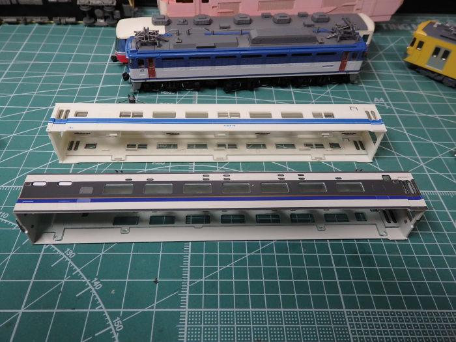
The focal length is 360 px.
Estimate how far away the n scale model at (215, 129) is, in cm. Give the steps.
Endpoints: (48, 133), (385, 133)
Actual size ≈ 14.4 cm
Size in the image = 385 - 48 = 337 px
Depth = focal length * actual size / size in the image = 360 * 14.4 / 337 = 15.4 cm
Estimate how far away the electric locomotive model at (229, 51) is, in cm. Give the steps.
Endpoints: (123, 53), (367, 50)
Actual size ≈ 12.8 cm
Size in the image = sqrt((367 - 123)^2 + (53 - 50)^2) = 244 px
Depth = focal length * actual size / size in the image = 360 * 12.8 / 244 = 18.9 cm
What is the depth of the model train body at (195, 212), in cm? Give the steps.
Endpoints: (12, 210), (426, 205)
Actual size ≈ 14.7 cm
Size in the image = sqrt((426 - 12)^2 + (210 - 205)^2) = 414 px
Depth = focal length * actual size / size in the image = 360 * 14.7 / 414 = 12.8 cm
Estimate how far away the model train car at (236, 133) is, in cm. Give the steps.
Endpoints: (47, 133), (385, 133)
Actual size ≈ 14.4 cm
Size in the image = 385 - 47 = 338 px
Depth = focal length * actual size / size in the image = 360 * 14.4 / 338 = 15.3 cm
